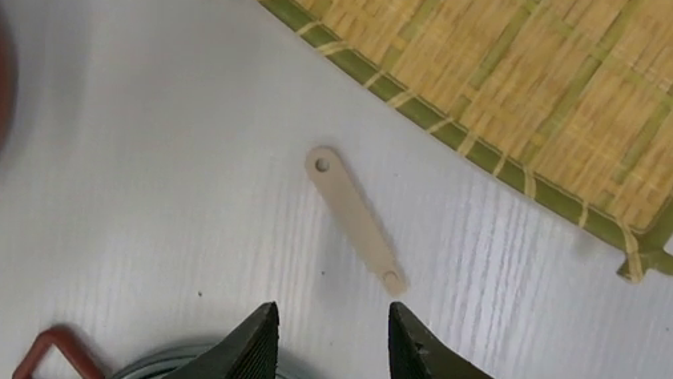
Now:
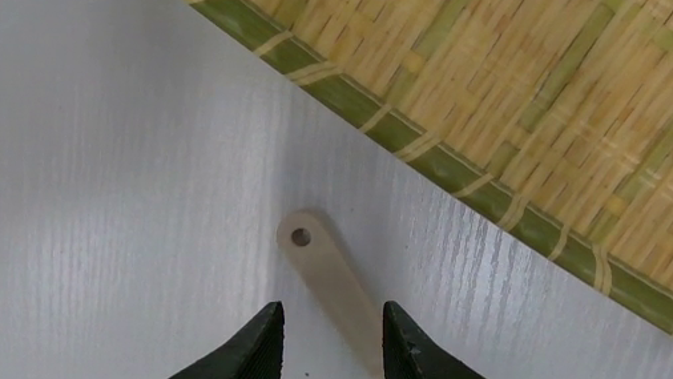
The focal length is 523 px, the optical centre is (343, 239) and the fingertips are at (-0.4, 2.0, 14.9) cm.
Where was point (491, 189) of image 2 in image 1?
[452, 127]
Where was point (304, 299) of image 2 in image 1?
[323, 211]
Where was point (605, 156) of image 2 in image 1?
[529, 106]
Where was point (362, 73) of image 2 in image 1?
[366, 49]
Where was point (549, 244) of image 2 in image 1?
[492, 164]
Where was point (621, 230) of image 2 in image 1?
[542, 156]
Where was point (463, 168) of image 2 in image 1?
[433, 112]
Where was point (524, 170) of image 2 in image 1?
[475, 115]
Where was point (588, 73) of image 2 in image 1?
[515, 51]
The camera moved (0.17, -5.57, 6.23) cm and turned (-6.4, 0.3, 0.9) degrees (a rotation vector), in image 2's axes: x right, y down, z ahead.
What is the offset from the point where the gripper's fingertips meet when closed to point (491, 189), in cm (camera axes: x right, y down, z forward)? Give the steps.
Match in image 1: (452, 127)
Lens distortion: small
With the camera's turn undone = (452, 127) rotated by (6.4, -0.3, -0.9) degrees = (450, 63)
Parallax in y = 63 - 189 = -126 px
Pixels from centre = 63 - 239 = -176 px
Depth = (focal length · move down - pixels from centre · move ahead) / parallax = (523 · (-5.57) - (-176) · 6.23) / (-126) = (-2913.11 - (-1096.48)) / (-126) = -1816.63 / (-126) = 14.4 cm
Right of the camera = (x - centre x) · depth / focal length = (491 - 343) · 14.4 / 523 = 4.1 cm
Down from the camera = (y - centre y) · depth / focal length = (189 - 239) · 14.4 / 523 = -1.4 cm
From the fingertips = (right, down, depth) - fingertips = (4.1, -1.4, 14.4) - (-0.4, 2.0, 14.9) = (4.5, -3.4, -0.5) cm
Would closing now pinch that exact spot? no
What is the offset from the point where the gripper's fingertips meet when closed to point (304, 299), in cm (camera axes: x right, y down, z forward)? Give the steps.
Match in image 1: (323, 211)
Lens distortion: small
With the camera's turn undone = (323, 211) rotated by (6.4, -0.3, -0.9) degrees = (319, 152)
Parallax in y = 152 - 299 = -147 px
Pixels from centre = 152 - 239 = -87 px
Depth = (focal length · move down - pixels from centre · move ahead) / parallax = (523 · (-5.57) - (-87) · 6.23) / (-147) = (-2913.11 - (-542.01)) / (-147) = -2371.1 / (-147) = 16.1 cm
Right of the camera = (x - centre x) · depth / focal length = (304 - 343) · 16.1 / 523 = -1.2 cm
Down from the camera = (y - centre y) · depth / focal length = (299 - 239) · 16.1 / 523 = 1.8 cm
From the fingertips = (right, down, depth) - fingertips = (-1.2, 1.8, 16.1) - (-0.4, 2.0, 14.9) = (-0.8, -0.2, 1.2) cm
Would closing now pinch that exact spot? maybe
